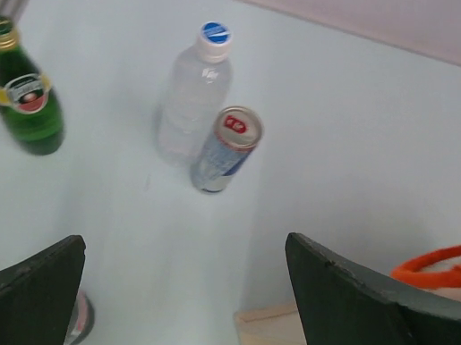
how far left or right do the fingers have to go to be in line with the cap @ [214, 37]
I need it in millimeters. My estimate is 25 mm to the right.
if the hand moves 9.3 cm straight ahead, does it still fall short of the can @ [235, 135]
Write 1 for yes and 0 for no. 1
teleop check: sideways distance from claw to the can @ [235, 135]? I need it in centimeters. It comes to 5.2 cm to the right.
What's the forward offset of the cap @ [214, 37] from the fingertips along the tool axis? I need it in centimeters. The cap @ [214, 37]: 22.2 cm.
